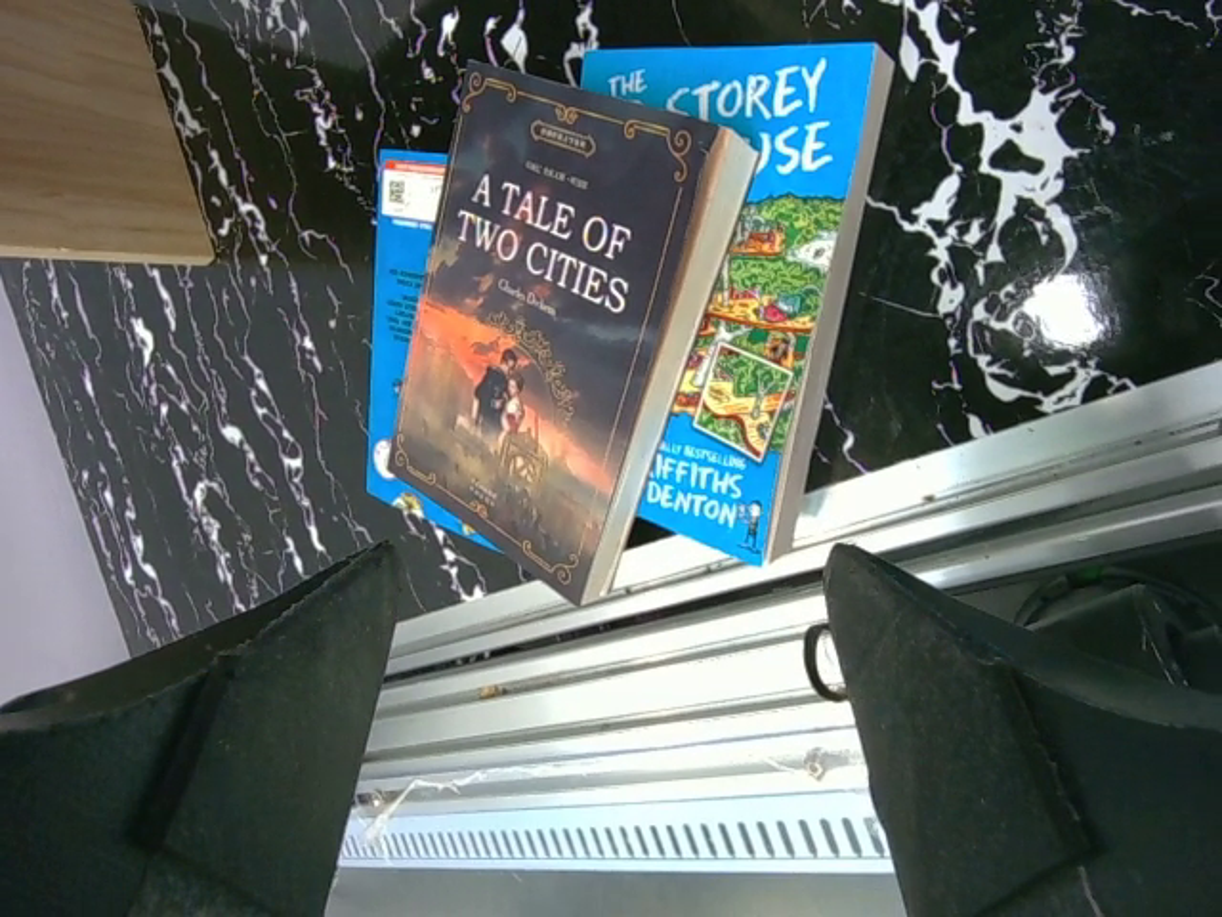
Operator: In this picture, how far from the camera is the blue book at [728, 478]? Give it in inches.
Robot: Approximately 12.3 in.
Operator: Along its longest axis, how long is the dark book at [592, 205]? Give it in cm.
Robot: Estimated 20.7 cm.
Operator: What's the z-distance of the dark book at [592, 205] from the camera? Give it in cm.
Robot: About 30.1 cm from the camera.
